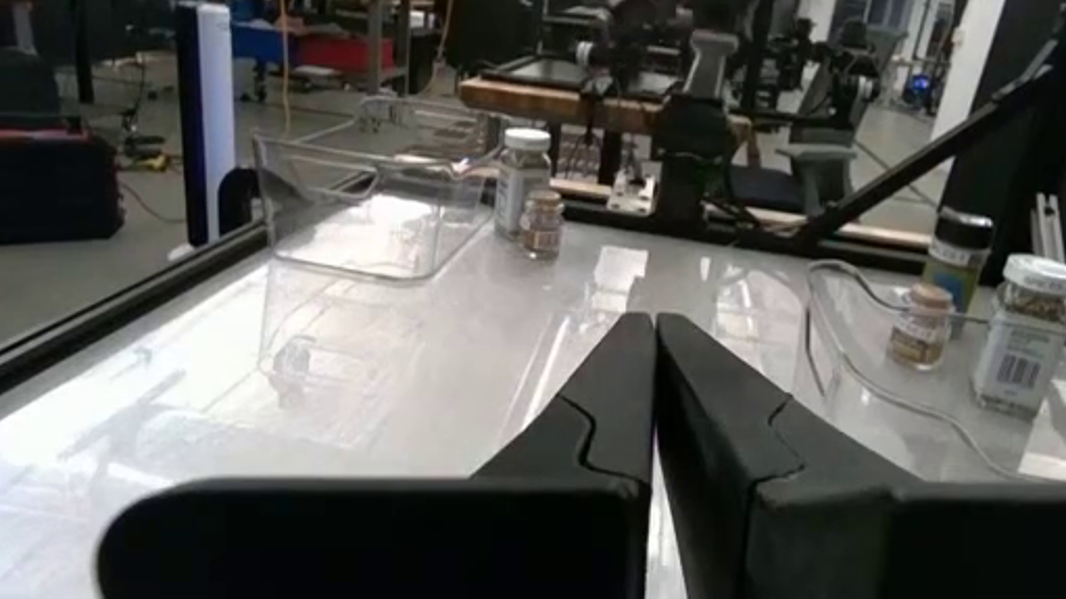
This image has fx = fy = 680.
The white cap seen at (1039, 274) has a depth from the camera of 46 centimetres.
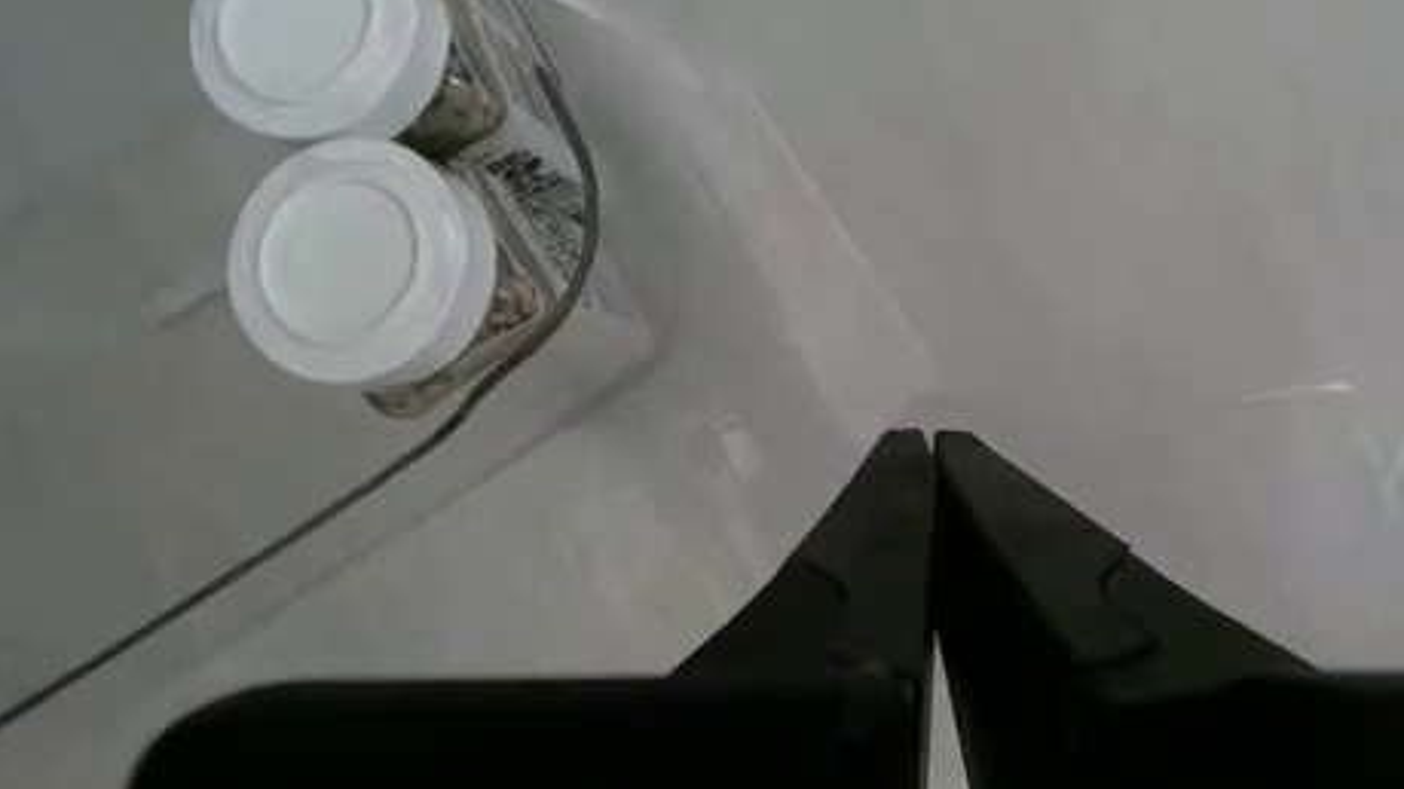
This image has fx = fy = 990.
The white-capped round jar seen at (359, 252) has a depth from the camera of 17 centimetres.
